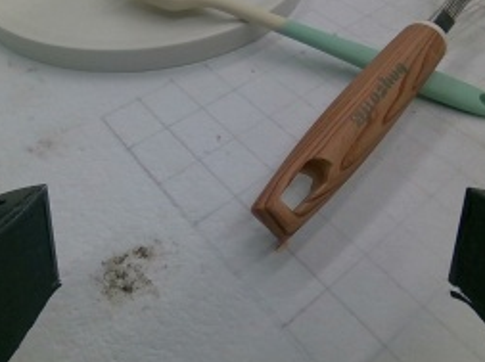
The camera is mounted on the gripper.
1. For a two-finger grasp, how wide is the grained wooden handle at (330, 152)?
2.1 cm
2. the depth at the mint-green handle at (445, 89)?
18.6 cm
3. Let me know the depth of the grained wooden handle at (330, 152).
14.4 cm
